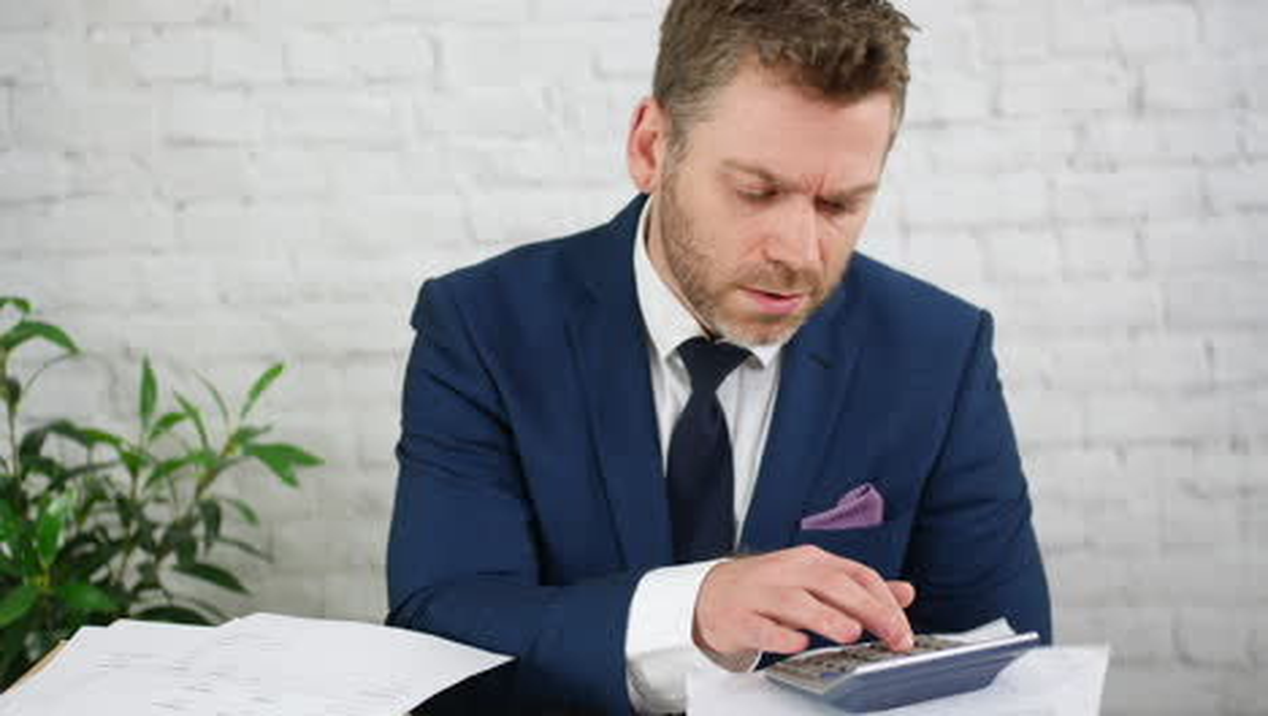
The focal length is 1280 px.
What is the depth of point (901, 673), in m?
0.833
